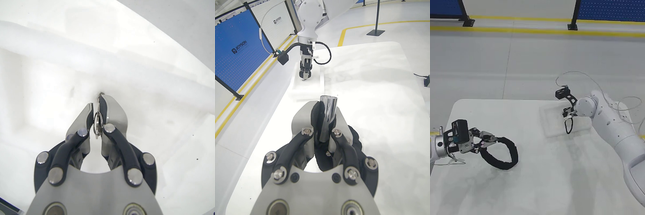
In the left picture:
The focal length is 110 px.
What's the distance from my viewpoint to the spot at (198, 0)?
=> 0.570 meters
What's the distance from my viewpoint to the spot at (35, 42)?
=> 0.141 meters
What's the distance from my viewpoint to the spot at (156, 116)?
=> 0.164 meters
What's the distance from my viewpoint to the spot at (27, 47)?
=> 0.144 meters
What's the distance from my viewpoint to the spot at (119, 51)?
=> 0.140 meters
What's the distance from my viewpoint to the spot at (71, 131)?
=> 0.089 meters
